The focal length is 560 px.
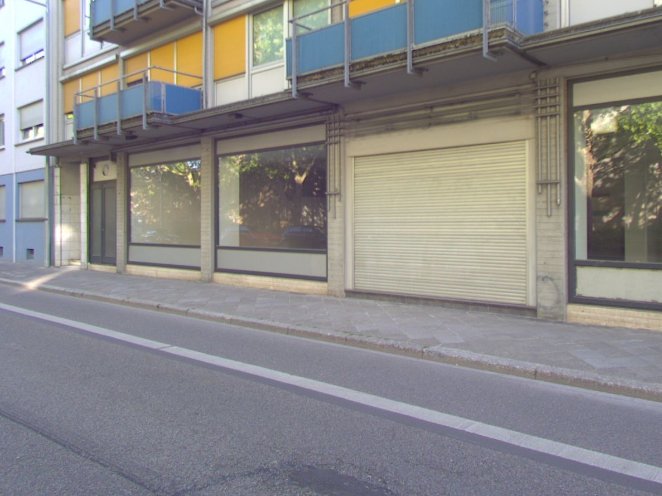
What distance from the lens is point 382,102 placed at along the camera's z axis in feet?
31.9

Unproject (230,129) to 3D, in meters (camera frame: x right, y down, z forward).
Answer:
(-2.26, -2.60, 12.28)

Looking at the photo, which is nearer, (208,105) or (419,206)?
(419,206)

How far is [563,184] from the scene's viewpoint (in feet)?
25.7

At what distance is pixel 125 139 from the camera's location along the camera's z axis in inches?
536

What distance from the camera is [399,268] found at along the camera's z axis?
979 centimetres

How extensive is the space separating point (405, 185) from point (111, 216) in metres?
10.2

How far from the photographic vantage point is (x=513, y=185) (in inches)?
330

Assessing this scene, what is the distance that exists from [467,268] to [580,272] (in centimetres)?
170

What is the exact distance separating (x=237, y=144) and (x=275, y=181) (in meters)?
7.65

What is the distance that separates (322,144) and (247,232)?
350 inches

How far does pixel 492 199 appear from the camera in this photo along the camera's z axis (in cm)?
867

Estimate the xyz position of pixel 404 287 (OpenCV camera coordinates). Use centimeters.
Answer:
(126, 66, 973)

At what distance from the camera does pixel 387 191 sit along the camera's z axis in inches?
389

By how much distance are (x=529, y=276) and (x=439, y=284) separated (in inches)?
58.8

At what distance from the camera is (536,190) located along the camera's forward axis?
8.17m

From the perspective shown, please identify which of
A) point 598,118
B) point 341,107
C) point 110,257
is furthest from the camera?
point 110,257

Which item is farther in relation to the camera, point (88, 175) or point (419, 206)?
point (88, 175)

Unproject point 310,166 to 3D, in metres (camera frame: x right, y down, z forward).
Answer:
(-0.69, -2.72, 19.07)

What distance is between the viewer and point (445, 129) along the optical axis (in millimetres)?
9061

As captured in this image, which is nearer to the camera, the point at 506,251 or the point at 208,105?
the point at 506,251

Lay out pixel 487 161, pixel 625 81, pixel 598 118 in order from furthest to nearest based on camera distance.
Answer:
pixel 487 161
pixel 598 118
pixel 625 81

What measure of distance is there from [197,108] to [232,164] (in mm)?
1511
